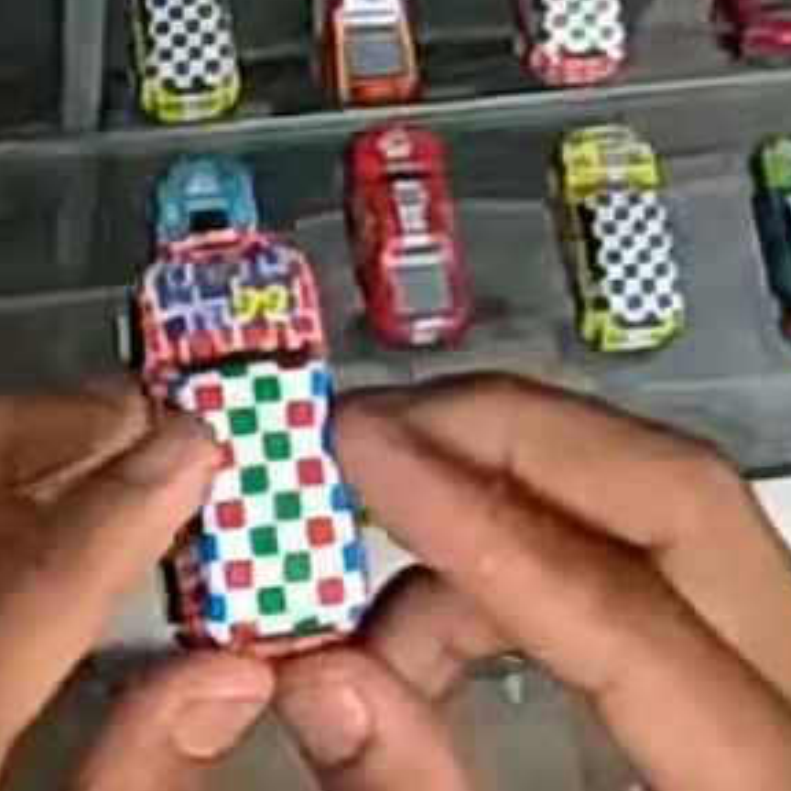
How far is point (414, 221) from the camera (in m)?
0.583
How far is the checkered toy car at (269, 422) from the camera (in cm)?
30.9
